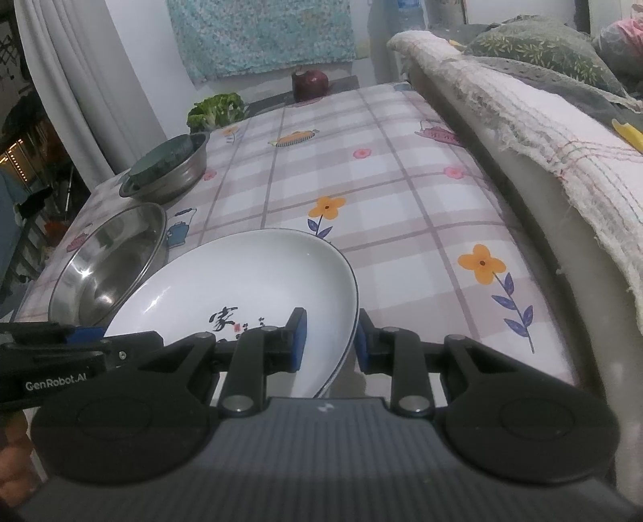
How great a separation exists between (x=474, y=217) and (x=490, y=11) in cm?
216.7

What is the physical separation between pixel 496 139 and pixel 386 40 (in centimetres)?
190.2

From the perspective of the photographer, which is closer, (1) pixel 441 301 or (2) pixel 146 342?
(2) pixel 146 342

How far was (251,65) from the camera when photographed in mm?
1817

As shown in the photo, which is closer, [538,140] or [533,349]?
[533,349]

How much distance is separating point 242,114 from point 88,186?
135.6 centimetres

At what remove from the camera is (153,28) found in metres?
1.40

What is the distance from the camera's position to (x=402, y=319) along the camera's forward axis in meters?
0.18

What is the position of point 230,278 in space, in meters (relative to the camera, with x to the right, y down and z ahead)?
(-0.068, 0.025, 0.208)

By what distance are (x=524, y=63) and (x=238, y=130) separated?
1.707 ft

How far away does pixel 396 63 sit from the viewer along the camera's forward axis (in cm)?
167.0

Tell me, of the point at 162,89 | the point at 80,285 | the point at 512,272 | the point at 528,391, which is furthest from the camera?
the point at 162,89

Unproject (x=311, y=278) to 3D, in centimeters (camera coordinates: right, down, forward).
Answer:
(-0.8, 2.1, 17.9)

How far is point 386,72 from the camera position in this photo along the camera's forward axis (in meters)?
1.87

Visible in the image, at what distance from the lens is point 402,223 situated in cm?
23.8

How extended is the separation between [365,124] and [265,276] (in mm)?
290

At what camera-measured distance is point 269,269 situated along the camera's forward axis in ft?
0.66

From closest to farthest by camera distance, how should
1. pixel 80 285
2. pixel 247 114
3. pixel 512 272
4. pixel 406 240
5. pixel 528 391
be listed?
pixel 528 391, pixel 512 272, pixel 406 240, pixel 80 285, pixel 247 114

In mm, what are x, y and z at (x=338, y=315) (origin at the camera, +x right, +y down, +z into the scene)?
(7, 37, 150)

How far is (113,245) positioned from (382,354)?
369mm

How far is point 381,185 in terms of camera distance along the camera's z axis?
0.924 ft

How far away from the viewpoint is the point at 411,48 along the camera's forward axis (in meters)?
0.52

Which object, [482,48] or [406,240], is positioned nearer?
[406,240]
